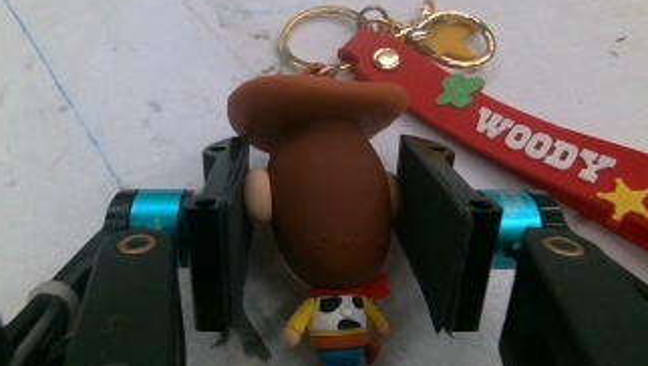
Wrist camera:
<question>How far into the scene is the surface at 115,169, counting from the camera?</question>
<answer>4.2 inches.</answer>
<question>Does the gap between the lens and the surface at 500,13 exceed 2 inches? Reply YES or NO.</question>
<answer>YES.</answer>
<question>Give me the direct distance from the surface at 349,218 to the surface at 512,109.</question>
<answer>2.6 inches.</answer>
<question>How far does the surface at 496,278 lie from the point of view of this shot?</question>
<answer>3.7 inches.</answer>
